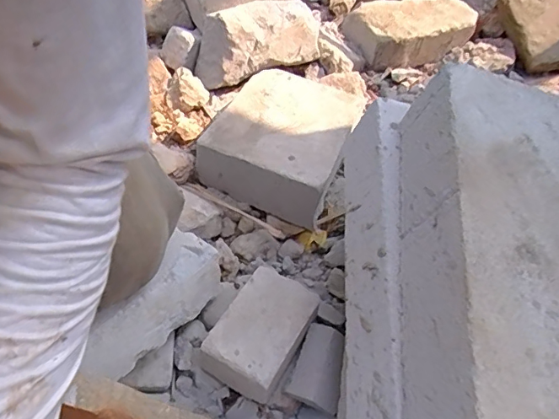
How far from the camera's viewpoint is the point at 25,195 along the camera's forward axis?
0.819 ft

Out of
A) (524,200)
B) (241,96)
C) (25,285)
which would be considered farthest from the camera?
(241,96)

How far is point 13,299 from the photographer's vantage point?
9.72 inches

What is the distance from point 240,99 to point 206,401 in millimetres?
392

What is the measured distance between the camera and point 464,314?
0.271 metres

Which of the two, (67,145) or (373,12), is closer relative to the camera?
(67,145)

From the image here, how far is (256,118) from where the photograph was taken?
61.4 cm

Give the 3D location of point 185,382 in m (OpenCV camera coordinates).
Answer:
(-0.100, 0.185, 0.494)

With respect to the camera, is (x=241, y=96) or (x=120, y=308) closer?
(x=120, y=308)

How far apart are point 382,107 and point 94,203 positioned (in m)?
0.295

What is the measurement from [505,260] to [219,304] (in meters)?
0.319

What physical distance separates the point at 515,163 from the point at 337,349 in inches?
9.61

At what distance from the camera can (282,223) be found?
606 millimetres

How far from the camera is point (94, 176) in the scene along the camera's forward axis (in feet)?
0.852

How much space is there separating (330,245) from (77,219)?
386 millimetres

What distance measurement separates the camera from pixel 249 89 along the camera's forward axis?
66.7cm

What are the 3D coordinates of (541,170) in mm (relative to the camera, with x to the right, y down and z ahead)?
(187, -28, 352)

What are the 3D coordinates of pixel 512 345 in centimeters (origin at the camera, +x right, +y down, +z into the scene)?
(12.5, 7.4, 26.2)

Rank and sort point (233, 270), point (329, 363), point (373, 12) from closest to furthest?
point (329, 363) → point (233, 270) → point (373, 12)

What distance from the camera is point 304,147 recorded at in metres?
0.582

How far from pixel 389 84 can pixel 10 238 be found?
0.704m

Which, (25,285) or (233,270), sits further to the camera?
(233,270)

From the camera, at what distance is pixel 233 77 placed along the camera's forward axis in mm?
719
